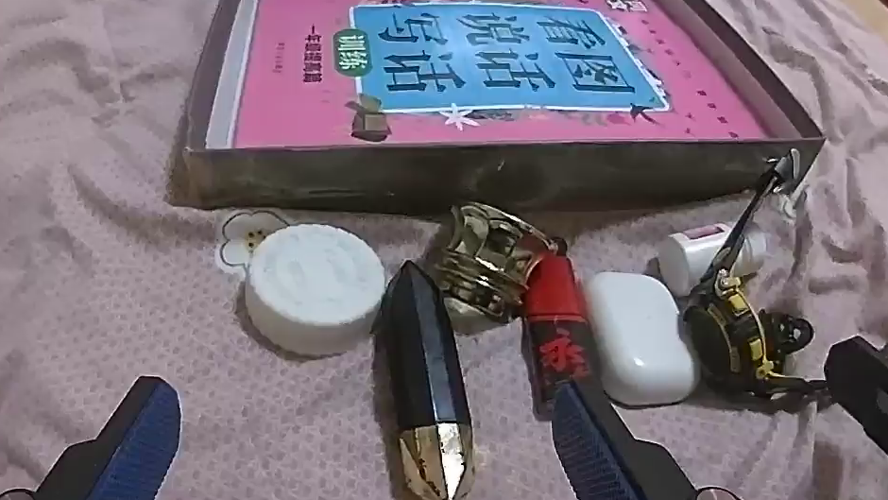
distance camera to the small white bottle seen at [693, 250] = 0.218 meters
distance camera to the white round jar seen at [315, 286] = 0.202 meters
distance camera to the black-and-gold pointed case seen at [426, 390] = 0.179 meters
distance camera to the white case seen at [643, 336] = 0.198 meters
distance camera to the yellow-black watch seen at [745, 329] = 0.176 meters
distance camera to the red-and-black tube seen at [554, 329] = 0.205 meters
